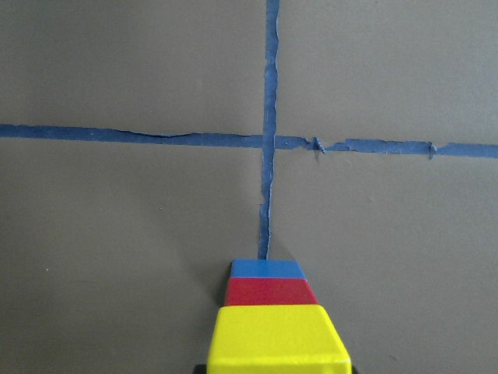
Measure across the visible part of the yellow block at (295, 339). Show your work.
True size ≈ 5.2 cm
Opposite edges: (212, 339), (340, 339)
Apparent size = 340 - 212 = 128 px
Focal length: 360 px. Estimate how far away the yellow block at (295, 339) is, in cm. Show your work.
Depth = focal length * true size / apparent size = 360 * 5.2 / 128 = 14.6 cm
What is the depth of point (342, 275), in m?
0.280
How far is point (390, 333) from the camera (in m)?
0.283
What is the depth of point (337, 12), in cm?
27.0
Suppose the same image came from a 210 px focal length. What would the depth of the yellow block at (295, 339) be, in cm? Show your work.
Depth = focal length * true size / apparent size = 210 * 5.2 / 128 = 8.5 cm
